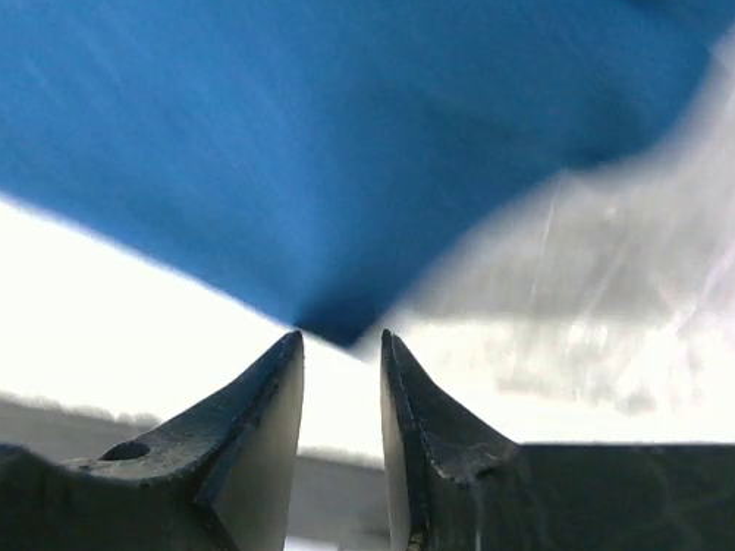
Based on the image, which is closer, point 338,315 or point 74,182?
point 74,182

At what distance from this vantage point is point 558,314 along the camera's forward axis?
0.494 ft

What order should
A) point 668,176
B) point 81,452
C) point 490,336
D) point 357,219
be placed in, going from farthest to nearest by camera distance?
point 81,452, point 490,336, point 357,219, point 668,176

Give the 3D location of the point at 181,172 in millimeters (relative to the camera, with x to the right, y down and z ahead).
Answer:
(-44, -24, 135)

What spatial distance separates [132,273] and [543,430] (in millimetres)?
142

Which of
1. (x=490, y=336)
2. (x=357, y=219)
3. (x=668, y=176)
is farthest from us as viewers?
(x=490, y=336)

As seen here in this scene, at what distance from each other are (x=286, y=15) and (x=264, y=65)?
1.2 cm

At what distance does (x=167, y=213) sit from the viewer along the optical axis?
14.5 centimetres

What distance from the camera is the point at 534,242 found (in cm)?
13.3

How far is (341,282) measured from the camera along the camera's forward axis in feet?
0.505

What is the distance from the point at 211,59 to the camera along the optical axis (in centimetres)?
11.3

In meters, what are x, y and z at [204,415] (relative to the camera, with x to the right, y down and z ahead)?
(-0.026, 0.022, 0.092)

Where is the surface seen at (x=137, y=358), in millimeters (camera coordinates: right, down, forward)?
(-78, 28, 194)

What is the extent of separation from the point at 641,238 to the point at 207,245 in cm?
10.5

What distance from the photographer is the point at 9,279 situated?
16.8 cm

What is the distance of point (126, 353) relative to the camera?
19.3 cm

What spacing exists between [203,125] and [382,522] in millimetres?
226

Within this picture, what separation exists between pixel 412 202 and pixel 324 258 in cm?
3.0

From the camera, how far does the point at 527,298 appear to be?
148mm

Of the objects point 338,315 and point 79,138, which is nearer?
point 79,138

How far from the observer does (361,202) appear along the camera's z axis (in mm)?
135

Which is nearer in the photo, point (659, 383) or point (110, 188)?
point (110, 188)

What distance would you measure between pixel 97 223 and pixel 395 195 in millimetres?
78
